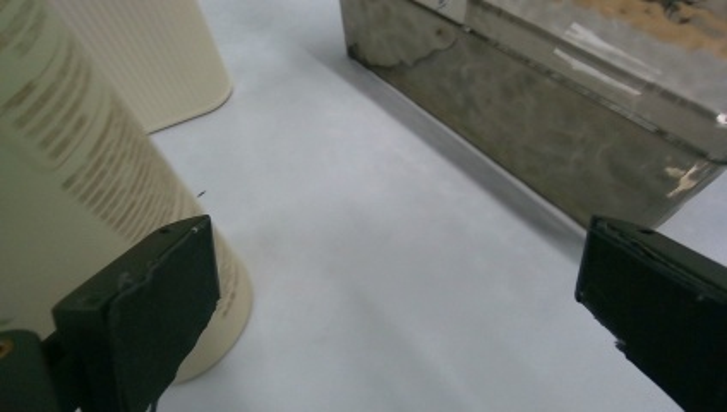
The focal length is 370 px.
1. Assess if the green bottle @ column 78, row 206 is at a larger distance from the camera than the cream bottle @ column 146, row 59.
nope
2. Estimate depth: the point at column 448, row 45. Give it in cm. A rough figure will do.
21 cm
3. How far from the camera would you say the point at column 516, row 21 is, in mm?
187 mm
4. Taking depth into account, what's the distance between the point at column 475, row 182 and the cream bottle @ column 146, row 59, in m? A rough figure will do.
0.23 m
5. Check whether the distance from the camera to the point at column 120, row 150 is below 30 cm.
yep
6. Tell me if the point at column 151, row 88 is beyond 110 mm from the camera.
yep
